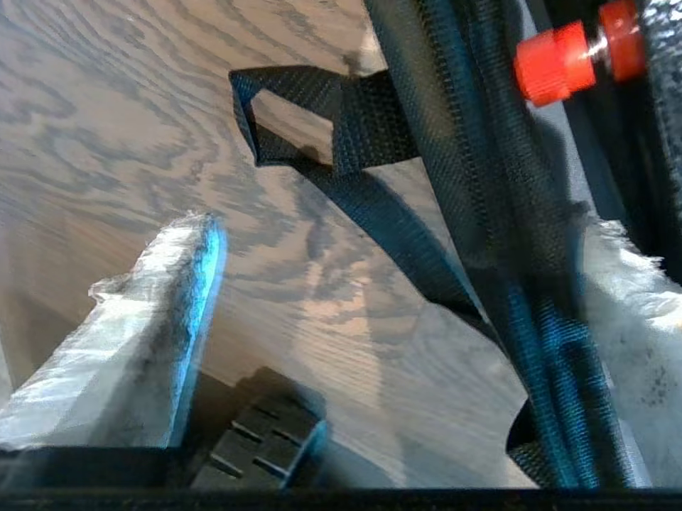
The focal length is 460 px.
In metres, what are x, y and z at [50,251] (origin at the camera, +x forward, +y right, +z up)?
(0.437, -0.271, 0.004)

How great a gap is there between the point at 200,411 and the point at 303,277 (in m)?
0.218

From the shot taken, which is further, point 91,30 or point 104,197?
point 104,197

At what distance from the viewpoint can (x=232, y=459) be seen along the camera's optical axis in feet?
0.976

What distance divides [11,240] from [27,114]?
0.152 m

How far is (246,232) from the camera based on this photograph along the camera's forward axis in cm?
32.6

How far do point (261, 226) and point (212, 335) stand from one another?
0.128m

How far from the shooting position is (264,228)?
31.8 cm

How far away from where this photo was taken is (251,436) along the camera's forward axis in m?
0.314

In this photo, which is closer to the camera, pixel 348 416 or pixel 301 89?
pixel 301 89

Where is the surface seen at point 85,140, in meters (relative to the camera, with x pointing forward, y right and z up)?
(0.350, -0.192, 0.086)

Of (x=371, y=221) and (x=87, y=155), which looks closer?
(x=371, y=221)

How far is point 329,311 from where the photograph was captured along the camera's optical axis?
329 mm

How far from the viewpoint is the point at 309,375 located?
14.50 inches

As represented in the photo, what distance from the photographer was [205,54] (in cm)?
27.6

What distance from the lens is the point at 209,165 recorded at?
31.2 cm

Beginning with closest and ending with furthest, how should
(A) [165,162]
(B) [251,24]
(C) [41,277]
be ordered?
(B) [251,24]
(A) [165,162]
(C) [41,277]

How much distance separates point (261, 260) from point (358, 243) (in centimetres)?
8.0

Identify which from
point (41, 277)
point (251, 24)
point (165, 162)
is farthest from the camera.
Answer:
point (41, 277)

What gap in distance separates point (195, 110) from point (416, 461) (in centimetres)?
30.5

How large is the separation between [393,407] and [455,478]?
7.8cm

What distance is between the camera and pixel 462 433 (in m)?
0.330

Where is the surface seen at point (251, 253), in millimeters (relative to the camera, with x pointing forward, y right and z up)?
(333, -64, 2)
